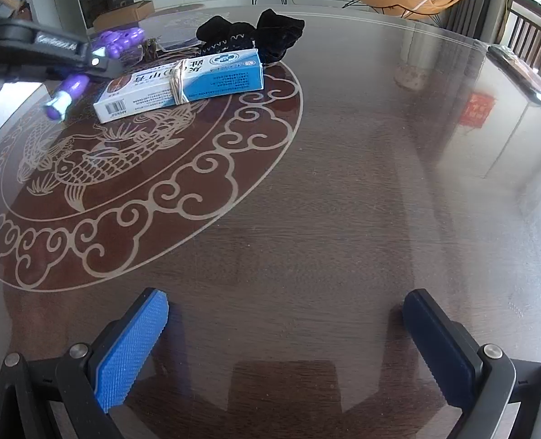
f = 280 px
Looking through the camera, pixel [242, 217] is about 14 centimetres away.
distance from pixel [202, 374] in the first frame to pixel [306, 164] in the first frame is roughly 12 centimetres
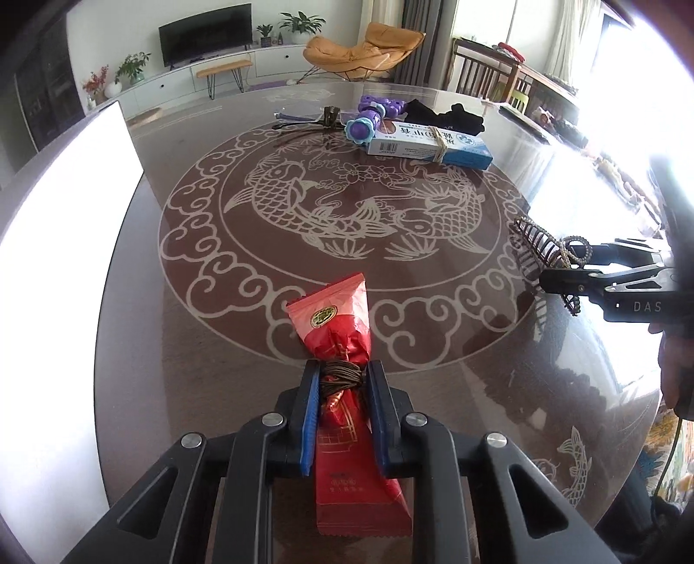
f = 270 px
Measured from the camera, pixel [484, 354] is 14 centimetres away.
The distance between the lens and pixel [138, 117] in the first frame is 20 centimetres.
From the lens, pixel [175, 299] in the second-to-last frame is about 12 centimetres away.
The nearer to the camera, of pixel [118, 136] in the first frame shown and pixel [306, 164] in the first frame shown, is pixel [306, 164] in the first frame shown.
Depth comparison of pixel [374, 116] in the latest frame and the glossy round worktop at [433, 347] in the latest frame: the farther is pixel [374, 116] in the latest frame.
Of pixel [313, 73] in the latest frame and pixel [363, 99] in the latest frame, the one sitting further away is pixel [313, 73] in the latest frame.
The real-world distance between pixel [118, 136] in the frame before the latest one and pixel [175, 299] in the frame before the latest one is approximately 14 centimetres.
